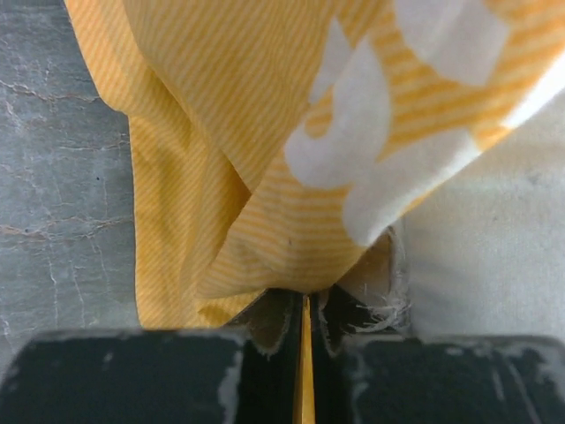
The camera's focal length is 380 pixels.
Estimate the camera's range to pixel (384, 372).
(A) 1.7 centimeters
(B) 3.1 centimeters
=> B
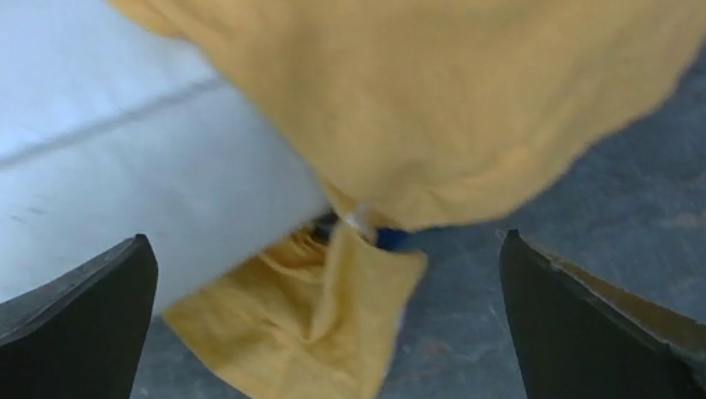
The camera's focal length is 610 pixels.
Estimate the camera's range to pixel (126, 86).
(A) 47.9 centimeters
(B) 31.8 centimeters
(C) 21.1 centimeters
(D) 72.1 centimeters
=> C
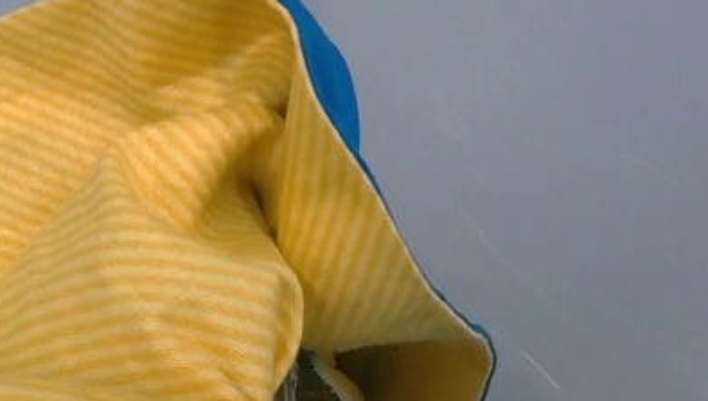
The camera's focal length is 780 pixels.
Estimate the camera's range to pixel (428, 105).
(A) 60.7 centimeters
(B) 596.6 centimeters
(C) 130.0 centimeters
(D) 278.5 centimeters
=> A
